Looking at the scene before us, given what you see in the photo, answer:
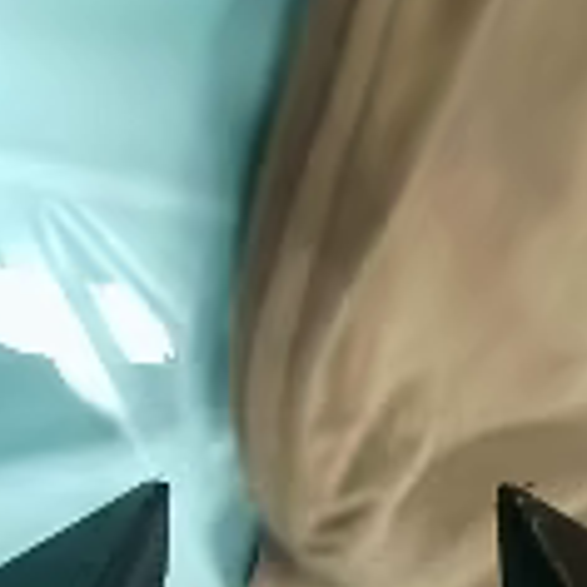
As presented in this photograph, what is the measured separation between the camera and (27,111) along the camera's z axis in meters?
0.14

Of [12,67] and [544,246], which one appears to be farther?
[544,246]

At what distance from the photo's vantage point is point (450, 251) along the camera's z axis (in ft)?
0.68

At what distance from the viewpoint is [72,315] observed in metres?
0.17

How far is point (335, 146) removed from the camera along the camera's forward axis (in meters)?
0.17

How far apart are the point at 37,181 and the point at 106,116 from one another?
1.2 cm

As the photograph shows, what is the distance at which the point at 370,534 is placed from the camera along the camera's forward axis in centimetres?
23.8

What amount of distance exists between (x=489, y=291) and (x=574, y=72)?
0.144 ft

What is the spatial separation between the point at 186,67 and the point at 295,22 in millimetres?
18

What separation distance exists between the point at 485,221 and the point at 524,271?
0.02 meters

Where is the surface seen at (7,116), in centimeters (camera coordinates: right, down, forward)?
(-3.4, -2.1, 14.3)

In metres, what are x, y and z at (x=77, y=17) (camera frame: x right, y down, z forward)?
(-0.025, -0.032, 0.140)

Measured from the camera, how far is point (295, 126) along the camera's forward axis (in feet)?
0.56

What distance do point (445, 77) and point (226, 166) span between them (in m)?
0.04

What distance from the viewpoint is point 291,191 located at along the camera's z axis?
0.581 feet

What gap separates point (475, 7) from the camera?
0.568 feet

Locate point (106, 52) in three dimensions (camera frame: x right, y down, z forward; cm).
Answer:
(-2.2, -2.9, 14.6)

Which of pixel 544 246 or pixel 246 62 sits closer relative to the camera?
pixel 246 62

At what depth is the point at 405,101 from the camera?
17.6cm
